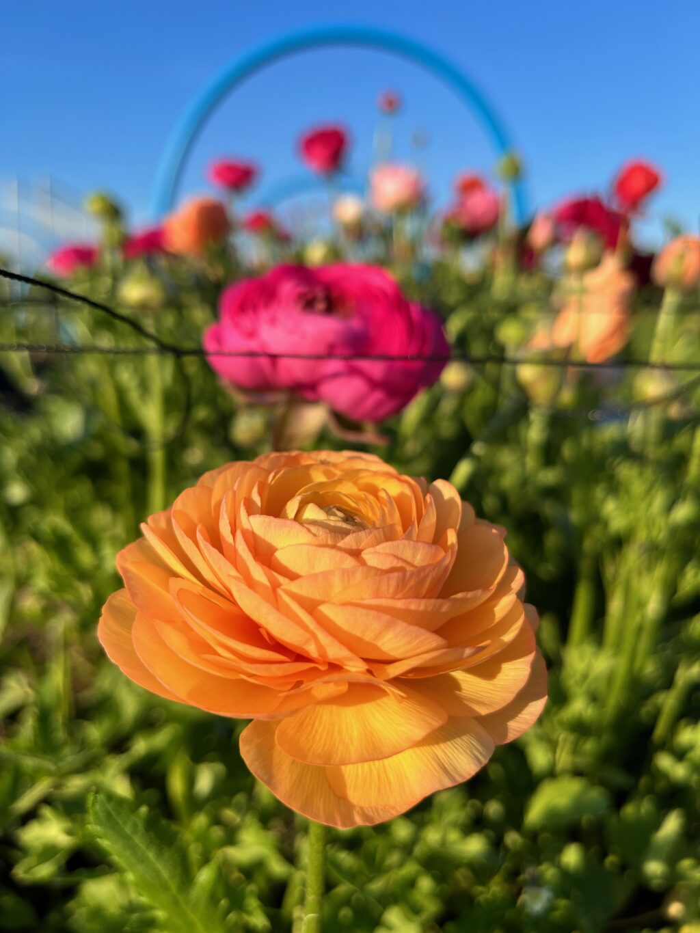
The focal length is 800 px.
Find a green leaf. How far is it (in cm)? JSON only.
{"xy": [564, 802], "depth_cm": 32.5}
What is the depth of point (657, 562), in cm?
37.3
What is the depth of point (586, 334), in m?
0.372
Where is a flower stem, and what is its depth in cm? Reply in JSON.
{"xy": [157, 437], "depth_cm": 39.0}
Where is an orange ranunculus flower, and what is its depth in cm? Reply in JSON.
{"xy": [333, 630], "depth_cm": 17.1}
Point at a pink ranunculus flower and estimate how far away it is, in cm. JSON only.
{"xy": [329, 332], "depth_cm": 27.7}
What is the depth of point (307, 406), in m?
0.303
